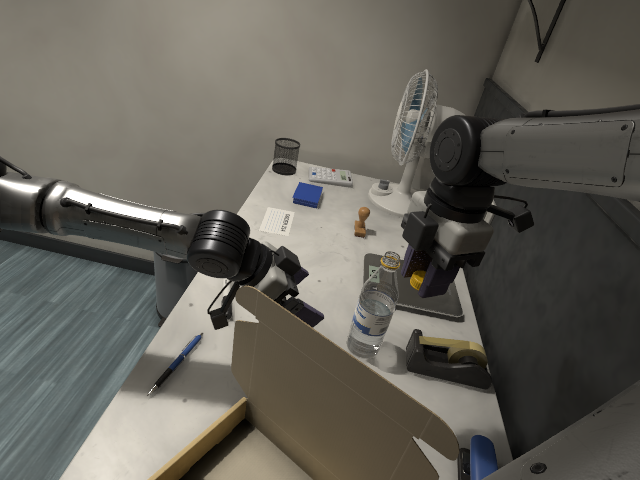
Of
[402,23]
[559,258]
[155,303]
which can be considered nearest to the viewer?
[559,258]

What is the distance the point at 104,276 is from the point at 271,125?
41.94 inches

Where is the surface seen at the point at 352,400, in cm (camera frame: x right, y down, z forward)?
(3.5, 17.3, 43.6)

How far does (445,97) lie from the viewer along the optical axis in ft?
4.329

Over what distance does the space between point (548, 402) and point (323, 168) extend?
3.209 feet

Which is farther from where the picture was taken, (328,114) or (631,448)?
(328,114)

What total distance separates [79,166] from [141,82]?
48.8 cm

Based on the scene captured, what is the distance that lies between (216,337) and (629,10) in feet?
2.838

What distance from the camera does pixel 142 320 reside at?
1.669 meters

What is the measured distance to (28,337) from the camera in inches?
59.40

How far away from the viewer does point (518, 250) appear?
2.640ft

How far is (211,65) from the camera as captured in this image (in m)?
1.372

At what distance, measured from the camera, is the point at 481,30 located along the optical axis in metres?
1.207

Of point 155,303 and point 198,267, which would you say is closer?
point 198,267

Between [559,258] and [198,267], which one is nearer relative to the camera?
[198,267]

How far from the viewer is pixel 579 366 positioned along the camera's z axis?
55.1cm

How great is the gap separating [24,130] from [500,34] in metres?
1.765

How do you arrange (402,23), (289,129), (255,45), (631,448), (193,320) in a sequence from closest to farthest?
(631,448), (193,320), (402,23), (255,45), (289,129)

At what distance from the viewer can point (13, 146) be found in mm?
1652

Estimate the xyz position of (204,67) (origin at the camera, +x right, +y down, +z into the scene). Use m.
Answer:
(-0.393, -0.587, 1.379)

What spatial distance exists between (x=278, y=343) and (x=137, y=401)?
0.272 metres

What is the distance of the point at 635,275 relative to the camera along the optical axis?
0.489m

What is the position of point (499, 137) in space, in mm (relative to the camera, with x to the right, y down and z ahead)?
(164, -94, 370)
